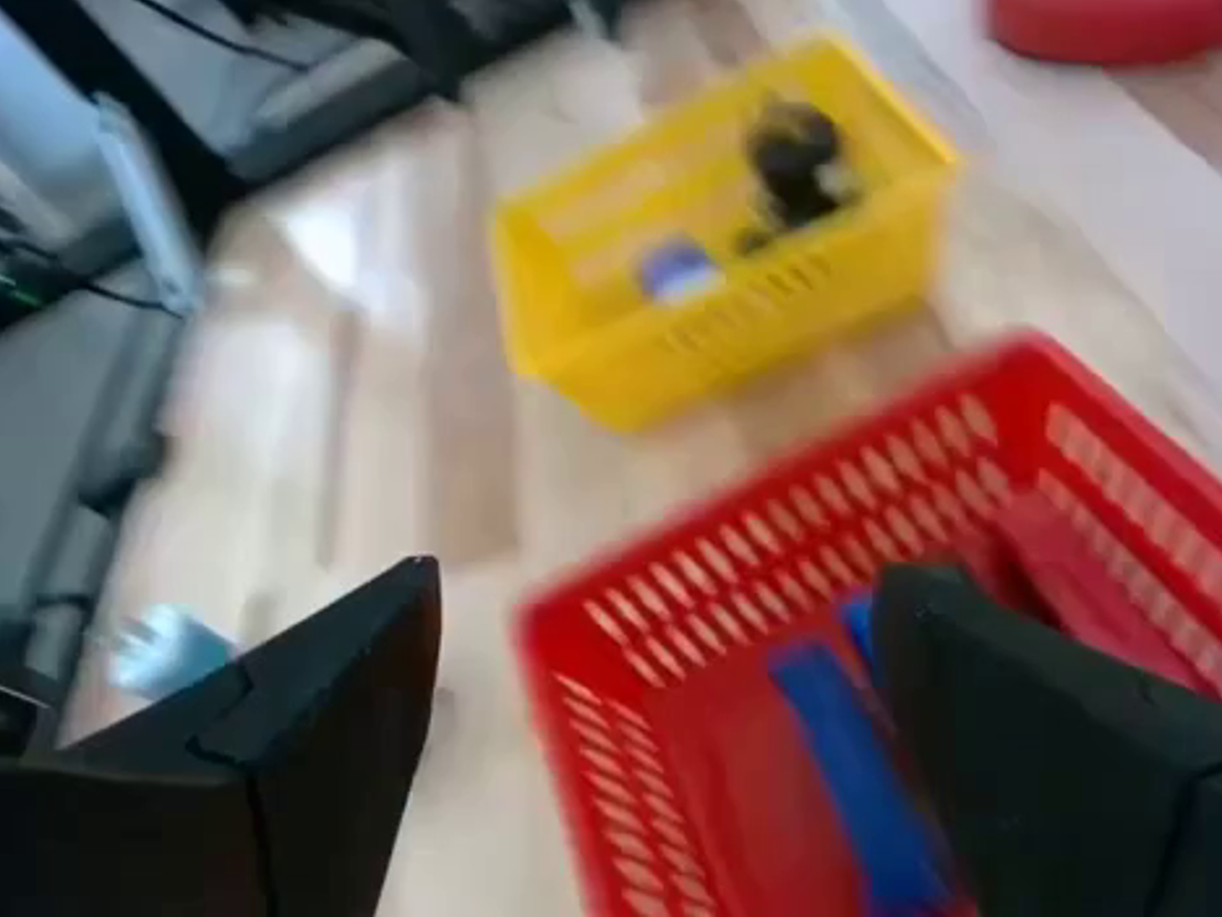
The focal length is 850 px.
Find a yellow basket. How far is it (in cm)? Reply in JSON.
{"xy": [635, 353], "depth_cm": 28.5}
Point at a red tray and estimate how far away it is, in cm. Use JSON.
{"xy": [703, 829], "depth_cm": 22.7}
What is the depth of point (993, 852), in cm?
8.1
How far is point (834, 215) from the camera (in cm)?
32.1
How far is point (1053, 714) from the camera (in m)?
0.072
